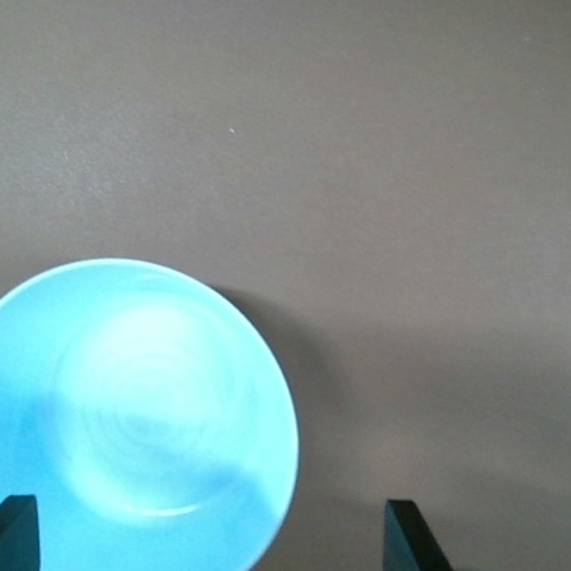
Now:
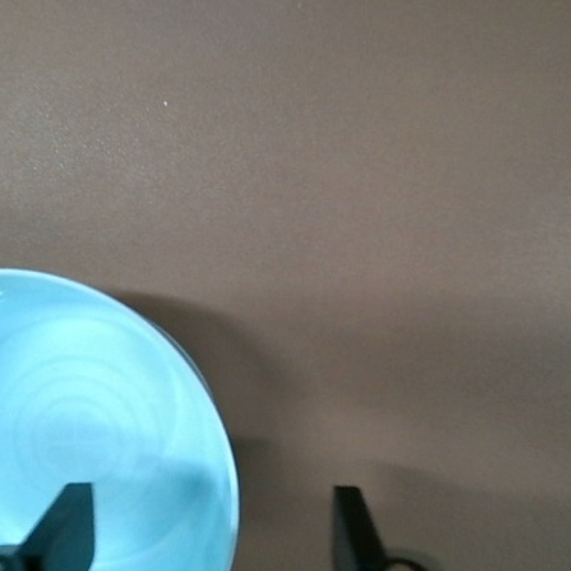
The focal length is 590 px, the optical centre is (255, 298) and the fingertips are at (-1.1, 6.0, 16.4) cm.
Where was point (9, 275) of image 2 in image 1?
[117, 265]
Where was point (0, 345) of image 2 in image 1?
[92, 327]
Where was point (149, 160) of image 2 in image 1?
[217, 176]
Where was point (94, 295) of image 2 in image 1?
[186, 282]
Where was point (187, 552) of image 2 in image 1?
[241, 504]
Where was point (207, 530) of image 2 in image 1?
[262, 482]
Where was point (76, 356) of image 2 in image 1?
[156, 337]
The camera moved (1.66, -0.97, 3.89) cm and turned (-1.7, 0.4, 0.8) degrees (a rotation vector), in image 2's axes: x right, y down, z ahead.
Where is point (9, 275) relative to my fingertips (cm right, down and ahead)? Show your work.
Match in image 1: (117, 265)
Lens distortion: small
With the camera's turn undone = (117, 265) rotated by (1.7, -0.4, -0.8) degrees = (112, 249)
Disparity in x = 112 − 9 = 103 px
Pixels from centre = 112 − 255 = -143 px
Depth = (focal length × move right − pixels from centre × move ahead) ÷ disparity = (590 × 1.66 − (-143) × 3.89) ÷ 103 = (979.4 − (-556.27)) ÷ 103 = 1535.67 ÷ 103 = 14.9 cm
Right of the camera = (x − centre x) × depth ÷ focal length = (9 − 255) × 14.9 ÷ 590 = -6.2 cm
Down from the camera = (y − centre y) × depth ÷ focal length = (275 − 298) × 14.9 ÷ 590 = -0.6 cm
From the fingertips = (right, down, depth) − fingertips = (-6.2, -0.6, 14.9) − (-1.1, 6.0, 16.4) = (-5.1, -6.6, -1.5) cm
Would closing now pinch that exact spot? no
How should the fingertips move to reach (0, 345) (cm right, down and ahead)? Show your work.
Match in image 1: (92, 327)
Lens distortion: small
With the camera's turn undone = (92, 327) rotated by (1.7, -0.4, -0.8) degrees = (88, 312)
Disparity in x = 88 − 0 = 88 px
Pixels from centre = 88 − 255 = -167 px
Depth = (focal length × move right − pixels from centre × move ahead) ÷ disparity = (590 × 1.66 − (-167) × 3.89) ÷ 88 = (979.4 − (-649.63)) ÷ 88 = 1629.03 ÷ 88 = 18.5 cm
Right of the camera = (x − centre x) × depth ÷ focal length = (0 − 255) × 18.5 ÷ 590 = -8.0 cm
Down from the camera = (y − centre y) × depth ÷ focal length = (345 − 298) × 18.5 ÷ 590 = 1.5 cm
From the fingertips = (right, down, depth) − fingertips = (-8.0, 1.5, 18.5) − (-1.1, 6.0, 16.4) = (-6.9, -4.5, 2.1) cm
Would closing now pinch that exact spot? no
